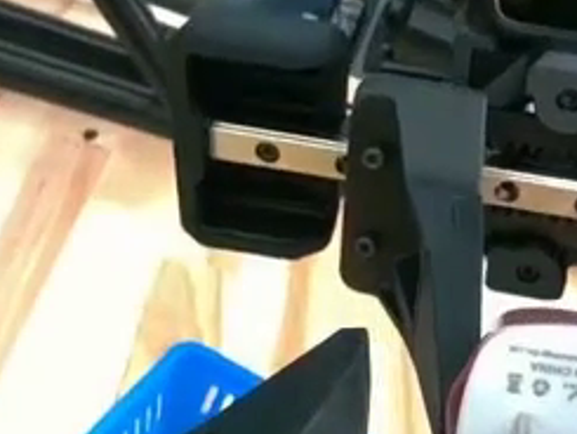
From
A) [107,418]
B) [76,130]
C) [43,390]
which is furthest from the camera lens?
[76,130]

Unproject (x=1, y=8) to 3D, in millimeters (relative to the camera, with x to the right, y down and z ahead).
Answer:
(-177, -132, 543)

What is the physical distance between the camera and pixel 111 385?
36.0cm

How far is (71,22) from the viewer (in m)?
0.56

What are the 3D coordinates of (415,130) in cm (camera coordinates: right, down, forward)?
(2.7, -1.8, 16.2)

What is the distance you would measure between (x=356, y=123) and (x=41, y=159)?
336 millimetres

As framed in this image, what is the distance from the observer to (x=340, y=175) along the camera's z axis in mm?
194

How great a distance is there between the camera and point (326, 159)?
192 mm

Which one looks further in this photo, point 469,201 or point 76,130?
point 76,130

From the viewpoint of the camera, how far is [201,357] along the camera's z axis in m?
0.31

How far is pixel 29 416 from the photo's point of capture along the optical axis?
0.34 metres

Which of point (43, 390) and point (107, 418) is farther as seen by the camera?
point (43, 390)

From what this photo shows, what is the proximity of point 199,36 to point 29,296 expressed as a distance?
24.1 cm

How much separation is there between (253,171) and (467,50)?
0.206ft

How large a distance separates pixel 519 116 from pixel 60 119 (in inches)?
14.90

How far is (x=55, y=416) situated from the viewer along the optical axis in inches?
13.41

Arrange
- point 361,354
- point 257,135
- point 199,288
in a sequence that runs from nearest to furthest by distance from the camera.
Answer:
point 361,354 < point 257,135 < point 199,288

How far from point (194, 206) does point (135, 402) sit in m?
0.11

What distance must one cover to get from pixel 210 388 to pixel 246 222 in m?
0.12

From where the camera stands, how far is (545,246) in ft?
0.63

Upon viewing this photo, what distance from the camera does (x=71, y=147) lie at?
489 millimetres

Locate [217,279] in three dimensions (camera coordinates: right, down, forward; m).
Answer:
(-0.036, 0.034, 0.435)

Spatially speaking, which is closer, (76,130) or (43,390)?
(43,390)
